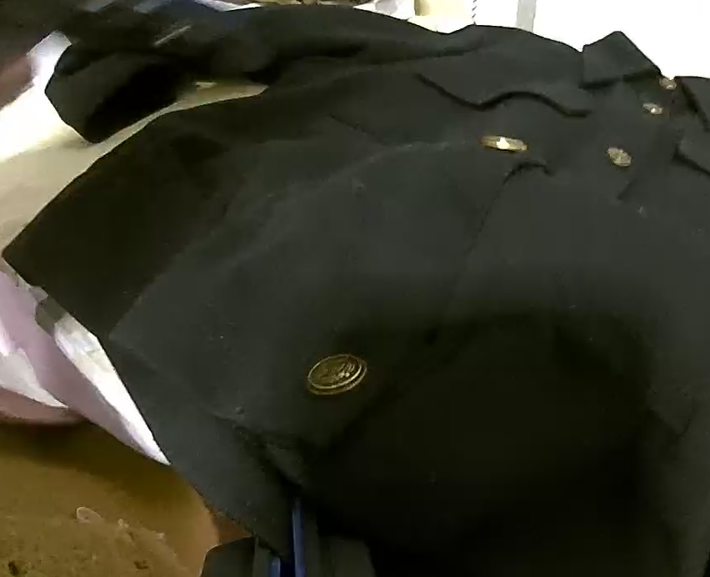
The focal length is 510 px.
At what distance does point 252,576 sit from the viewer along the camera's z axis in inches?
3.24

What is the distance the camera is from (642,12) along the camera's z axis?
0.407 m

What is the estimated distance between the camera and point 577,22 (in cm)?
45.7

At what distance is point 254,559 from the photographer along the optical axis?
87mm
